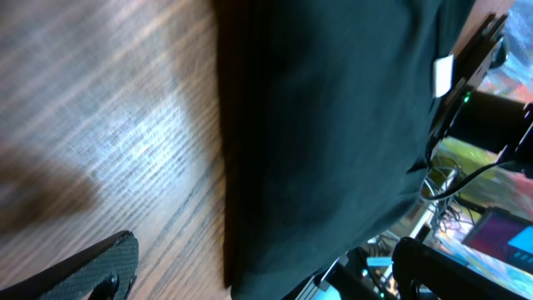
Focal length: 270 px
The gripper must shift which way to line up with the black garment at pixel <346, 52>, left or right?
right
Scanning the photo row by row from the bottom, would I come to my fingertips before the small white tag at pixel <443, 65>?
yes
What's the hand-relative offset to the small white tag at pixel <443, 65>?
12.9 cm right; 4.2 cm up; 13.2 cm forward
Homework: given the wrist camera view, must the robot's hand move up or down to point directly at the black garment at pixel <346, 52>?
up
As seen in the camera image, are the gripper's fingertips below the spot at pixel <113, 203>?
yes
